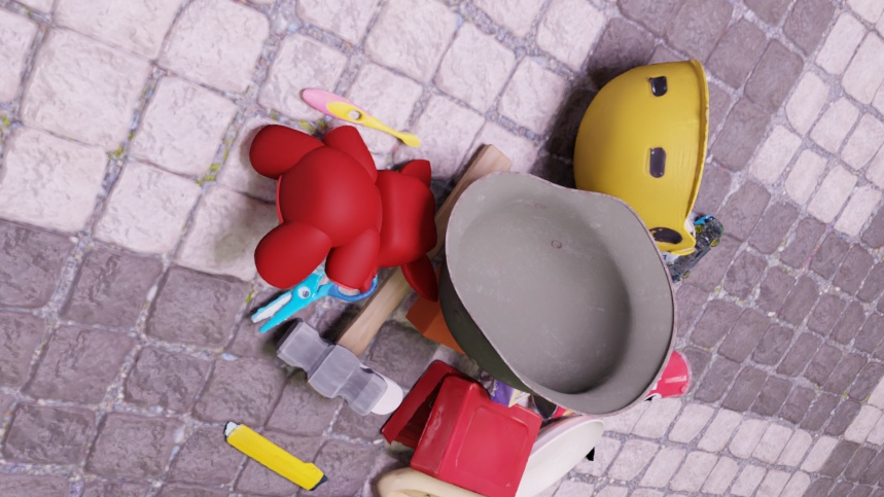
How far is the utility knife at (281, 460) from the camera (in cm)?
107.6
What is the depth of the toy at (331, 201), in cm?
91.5
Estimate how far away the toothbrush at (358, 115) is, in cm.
92.6
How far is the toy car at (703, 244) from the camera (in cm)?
127.1
